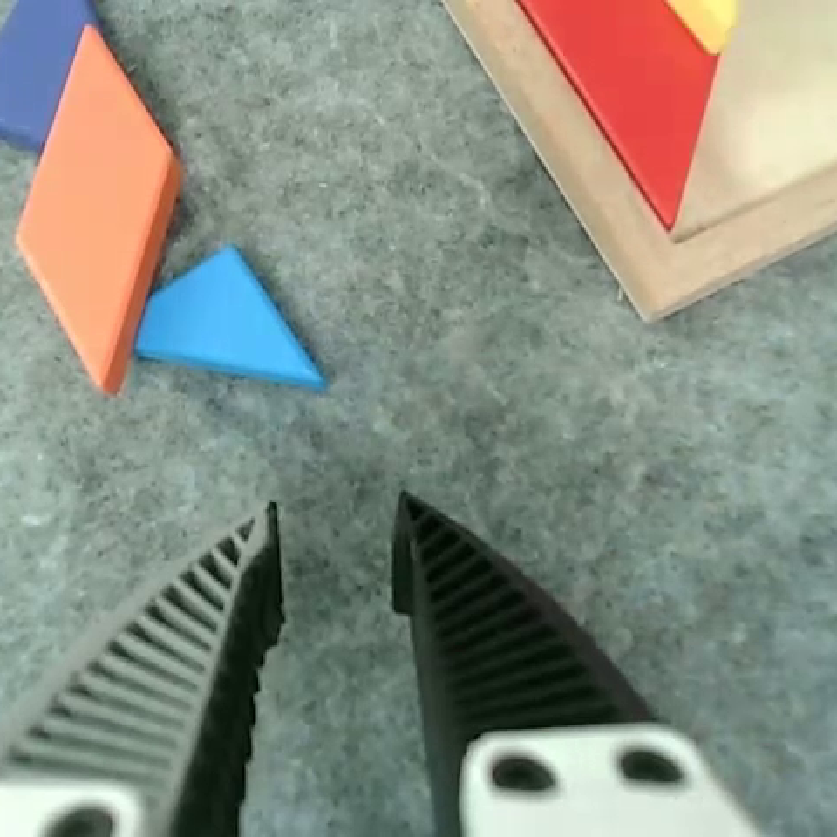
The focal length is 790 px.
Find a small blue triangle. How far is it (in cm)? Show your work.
Position in the image: (215, 321)
Endpoints: (229, 371), (248, 267)
Size in the image = sqrt((248 - 229)^2 + (371 - 267)^2) = 106 px
Real size: about 2.1 cm
Depth = focal length * real size / size in the image = 790 * 2.1 / 106 = 15.7 cm
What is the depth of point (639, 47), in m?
0.16
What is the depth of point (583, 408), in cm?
15.3
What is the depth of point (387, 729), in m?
0.14
